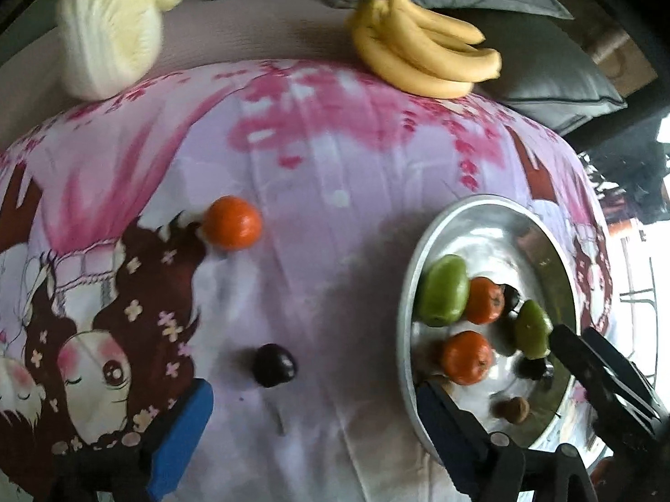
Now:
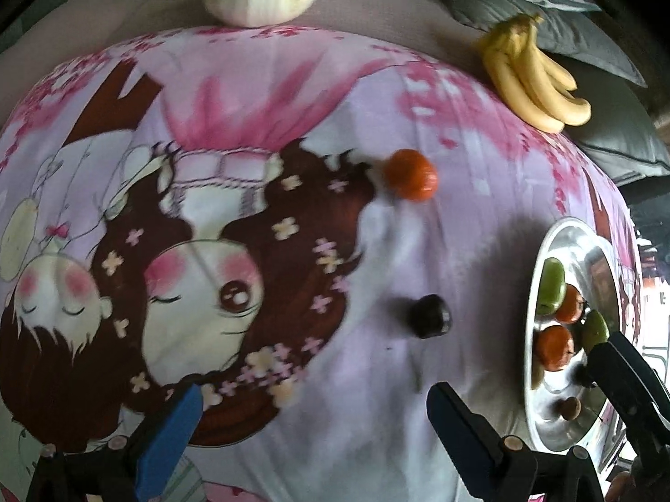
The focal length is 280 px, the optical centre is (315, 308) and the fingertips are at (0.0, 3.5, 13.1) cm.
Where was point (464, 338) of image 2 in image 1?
[325, 376]
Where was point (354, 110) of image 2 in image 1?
[183, 166]
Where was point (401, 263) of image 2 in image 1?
[238, 316]
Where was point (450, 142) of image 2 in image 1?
[293, 160]
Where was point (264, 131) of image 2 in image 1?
[111, 219]
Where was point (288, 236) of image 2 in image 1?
[136, 316]
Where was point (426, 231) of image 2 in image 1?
[263, 275]
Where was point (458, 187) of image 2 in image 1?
[303, 211]
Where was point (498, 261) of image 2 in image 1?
[366, 279]
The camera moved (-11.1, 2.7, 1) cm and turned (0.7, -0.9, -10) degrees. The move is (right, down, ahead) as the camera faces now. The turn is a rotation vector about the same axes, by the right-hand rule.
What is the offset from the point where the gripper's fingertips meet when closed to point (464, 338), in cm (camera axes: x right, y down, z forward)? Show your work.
Same point in image 1: (325, 376)
Lens distortion: too large to triangulate
Depth by eye ≈ 18.3 cm
Right of the camera ≈ 10.9 cm
Down from the camera ≈ 2.2 cm
Offset = (right, down, depth) − fingertips = (10.9, 2.2, 18.3) − (0.0, 3.5, 13.1) = (10.9, -1.3, 5.2) cm
Is that point where the fingertips would close? no
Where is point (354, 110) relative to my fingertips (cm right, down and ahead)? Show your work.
Same point in image 1: (183, 166)
Lens distortion: too large to triangulate
Depth by eye ≈ 17.8 cm
Right of the camera ≈ 3.1 cm
Down from the camera ≈ -15.6 cm
Offset = (right, down, depth) − fingertips = (3.1, -15.6, 17.8) − (0.0, 3.5, 13.1) = (3.1, -19.1, 4.7) cm
Is that point where the fingertips would close? no
